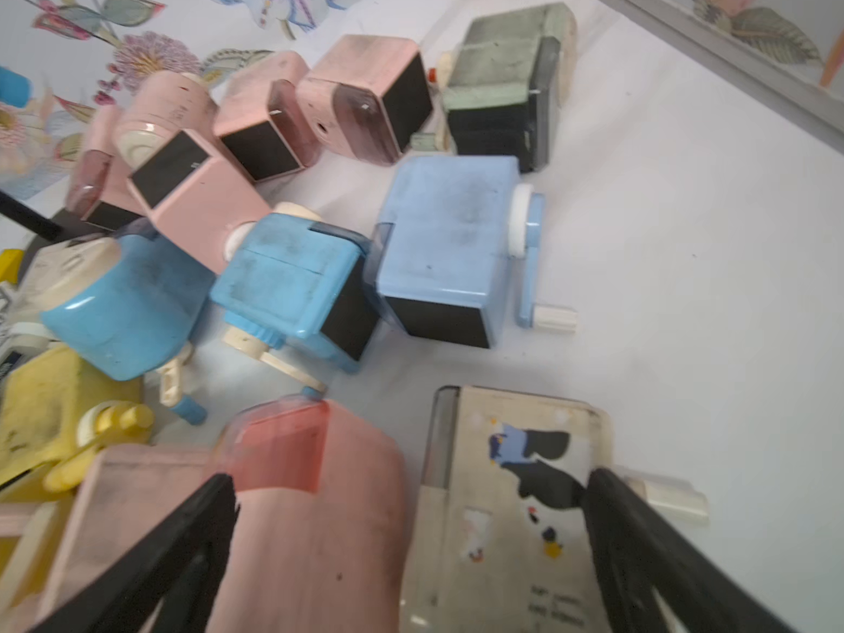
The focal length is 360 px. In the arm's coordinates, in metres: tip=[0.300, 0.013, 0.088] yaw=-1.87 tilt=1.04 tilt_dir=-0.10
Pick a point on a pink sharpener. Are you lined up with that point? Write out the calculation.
Pink sharpener: pixel (313, 516)
Going straight down, the gripper lands at: (437, 508)
Gap right in the picture ≈ -0.034 m
Gap up in the picture ≈ -0.003 m
Picture right, in the arm's axes = (cos(yaw), sin(yaw)) = (cos(-1.87), sin(-1.87)) = (-0.295, -0.956)
Picture up, in the arm's axes = (-sin(yaw), cos(yaw)) = (0.956, -0.295)
Move = gap right × picture right + gap up × picture up = -0.034 × (-0.295, -0.956) + (-0.003) × (0.956, -0.295) = (0.007, 0.033) m
Target = tip + move = (0.300, 0.013) + (0.007, 0.033) = (0.307, 0.046) m
Length of the move = √(0.007² + 0.033²) = 0.034 m
Lined up (within 0.02 m)? 0.034 ≥ 0.02, so no
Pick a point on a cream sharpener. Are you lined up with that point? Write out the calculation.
Cream sharpener: pixel (509, 489)
Going straight down, the gripper lands at: (437, 508)
Gap right in the picture ≈ 0.024 m
Gap up in the picture ≈ 0.005 m
Picture right, in the arm's axes = (cos(yaw), sin(yaw)) = (cos(-1.87), sin(-1.87)) = (-0.295, -0.956)
Picture up, in the arm's axes = (-sin(yaw), cos(yaw)) = (0.956, -0.295)
Move = gap right × picture right + gap up × picture up = 0.024 × (-0.295, -0.956) + 0.005 × (0.956, -0.295) = (-0.002, -0.024) m
Target = tip + move = (0.300, 0.013) + (-0.002, -0.024) = (0.298, -0.011) m
Length of the move = √((-0.002)² + (-0.024)²) = 0.024 m
Lined up (within 0.02 m)? 0.024 ≥ 0.02, so no
